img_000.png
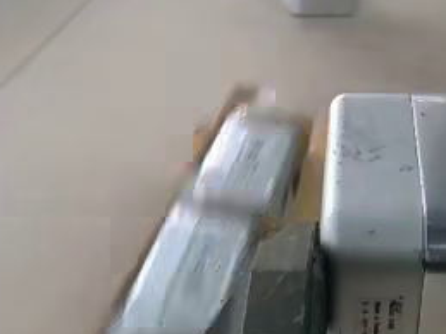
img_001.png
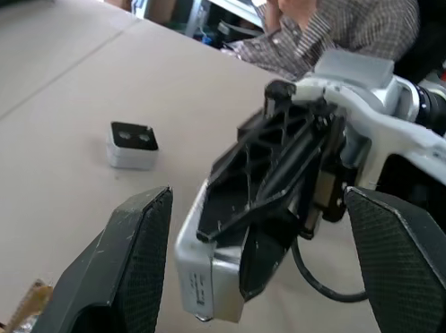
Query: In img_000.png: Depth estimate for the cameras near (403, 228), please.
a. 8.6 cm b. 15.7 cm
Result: a.
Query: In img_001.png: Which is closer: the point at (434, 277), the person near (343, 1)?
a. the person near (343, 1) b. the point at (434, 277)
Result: b.
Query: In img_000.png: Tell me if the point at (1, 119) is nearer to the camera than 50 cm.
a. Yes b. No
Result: a.
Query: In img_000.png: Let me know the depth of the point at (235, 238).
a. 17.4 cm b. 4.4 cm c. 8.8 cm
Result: a.
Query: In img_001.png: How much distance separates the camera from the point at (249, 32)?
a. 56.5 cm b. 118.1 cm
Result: b.
